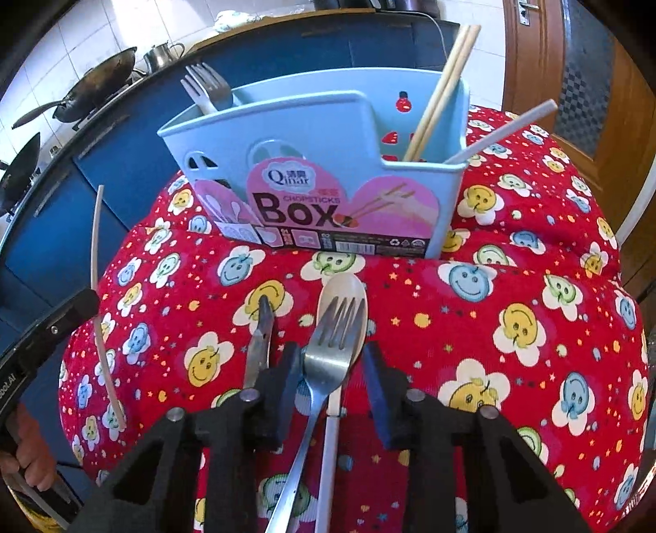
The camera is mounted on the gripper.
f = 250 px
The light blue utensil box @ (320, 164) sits 4.5 in from the camera.
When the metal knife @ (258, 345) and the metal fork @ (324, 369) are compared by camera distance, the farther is the metal knife.
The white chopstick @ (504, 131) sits 2.7 in from the camera.
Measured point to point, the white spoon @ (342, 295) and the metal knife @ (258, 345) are 2.2 in apart.
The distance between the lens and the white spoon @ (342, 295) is 5.6 in.
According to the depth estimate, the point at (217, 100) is 5.2 in from the camera.
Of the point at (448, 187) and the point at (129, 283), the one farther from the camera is the point at (129, 283).
